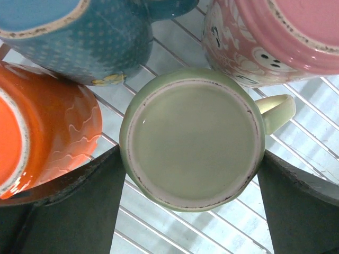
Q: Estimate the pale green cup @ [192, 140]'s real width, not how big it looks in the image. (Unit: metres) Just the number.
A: 0.073
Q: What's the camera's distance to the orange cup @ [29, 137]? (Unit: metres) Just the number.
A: 0.113
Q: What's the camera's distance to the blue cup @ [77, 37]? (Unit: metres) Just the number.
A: 0.102
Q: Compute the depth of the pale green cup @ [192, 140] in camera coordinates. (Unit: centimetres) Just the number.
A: 11.6
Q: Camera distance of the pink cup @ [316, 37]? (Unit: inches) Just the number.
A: 3.4
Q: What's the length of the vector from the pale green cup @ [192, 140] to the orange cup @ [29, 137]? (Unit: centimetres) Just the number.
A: 8.2
